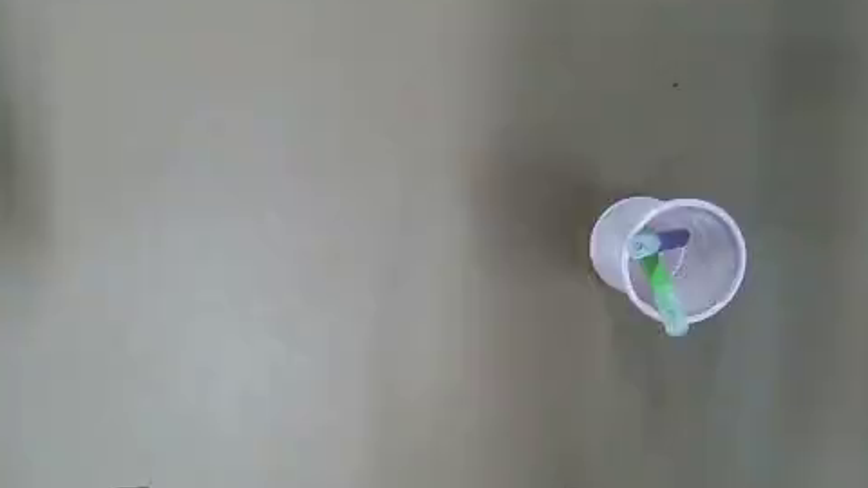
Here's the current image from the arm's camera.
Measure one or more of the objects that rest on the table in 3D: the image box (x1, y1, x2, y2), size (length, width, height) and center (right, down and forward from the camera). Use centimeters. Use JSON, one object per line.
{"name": "white plastic cup", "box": [590, 197, 747, 325], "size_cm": [9.7, 8.6, 9.3], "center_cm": [17.6, 0.6, 55.8]}

